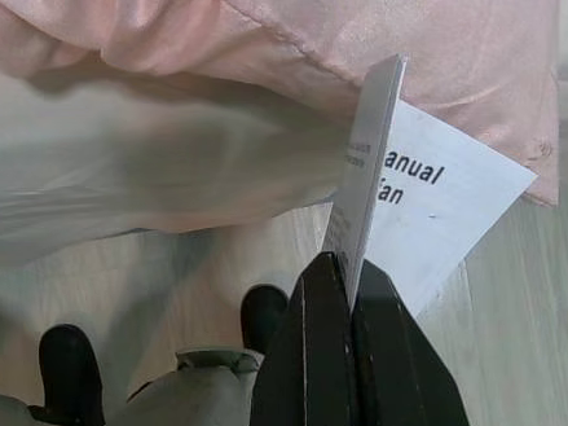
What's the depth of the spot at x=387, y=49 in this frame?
It's about 14.4 cm away.

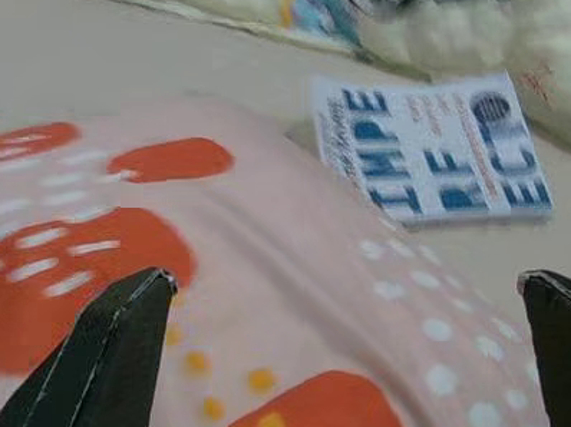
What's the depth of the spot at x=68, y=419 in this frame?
It's about 7.0 cm away.

